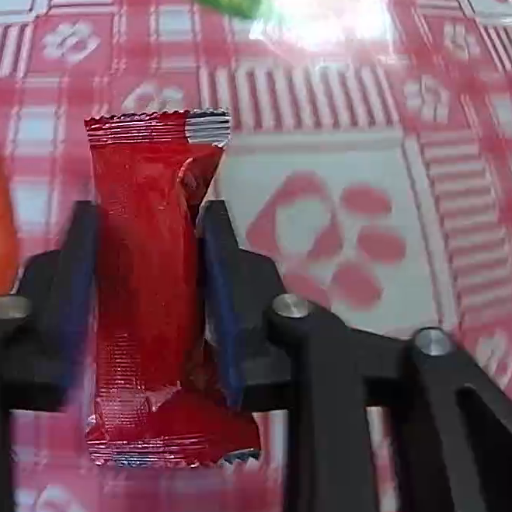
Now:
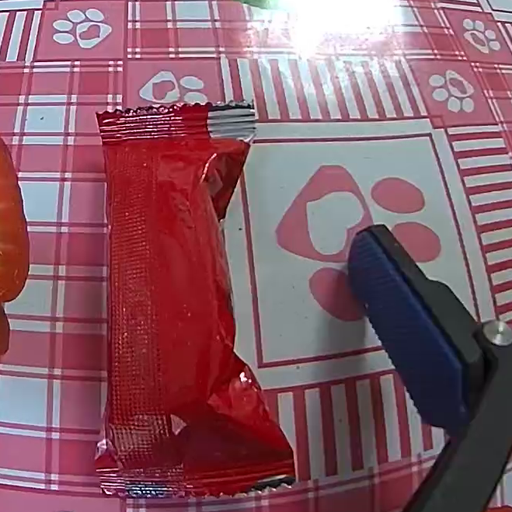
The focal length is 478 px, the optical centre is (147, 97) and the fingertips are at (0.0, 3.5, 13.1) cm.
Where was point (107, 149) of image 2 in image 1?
[93, 153]
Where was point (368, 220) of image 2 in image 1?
[335, 223]
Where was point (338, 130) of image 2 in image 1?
[310, 137]
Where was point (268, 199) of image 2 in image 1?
[241, 202]
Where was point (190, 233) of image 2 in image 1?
[166, 231]
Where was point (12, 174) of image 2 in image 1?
[4, 181]
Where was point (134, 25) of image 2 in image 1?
[120, 37]
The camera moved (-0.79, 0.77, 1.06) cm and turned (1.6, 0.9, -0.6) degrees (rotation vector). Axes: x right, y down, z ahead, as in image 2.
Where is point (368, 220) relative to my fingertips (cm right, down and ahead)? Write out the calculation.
Match in image 1: (335, 223)
Lens distortion: too large to triangulate
Depth by eye ≈ 11.7 cm
Right of the camera ≈ 6.0 cm
Down from the camera ≈ 3.3 cm
From the fingertips = (right, down, depth) − fingertips = (6.0, 3.3, 11.7) − (0.0, 3.5, 13.1) = (6.0, -0.2, -1.4) cm
Would closing now pinch that exact spot? no
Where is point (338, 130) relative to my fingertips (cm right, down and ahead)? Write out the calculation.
Match in image 1: (310, 137)
Lens distortion: too large to triangulate
Depth by eye ≈ 13.4 cm
Right of the camera ≈ 5.7 cm
Down from the camera ≈ 1.0 cm
From the fingertips = (right, down, depth) − fingertips = (5.7, 1.0, 13.4) − (0.0, 3.5, 13.1) = (5.7, -2.5, 0.3) cm
Would closing now pinch that exact spot? no
